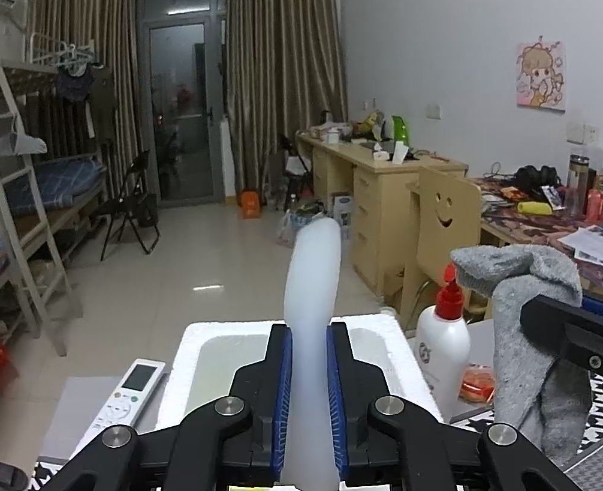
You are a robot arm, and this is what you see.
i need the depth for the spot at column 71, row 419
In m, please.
0.337 meters

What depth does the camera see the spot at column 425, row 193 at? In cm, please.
123.4 centimeters

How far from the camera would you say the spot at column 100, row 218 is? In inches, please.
116.8 inches

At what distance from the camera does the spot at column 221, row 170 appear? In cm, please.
350.8 centimeters

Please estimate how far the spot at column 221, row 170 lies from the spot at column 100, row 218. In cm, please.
125.3 centimeters

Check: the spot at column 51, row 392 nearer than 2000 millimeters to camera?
yes

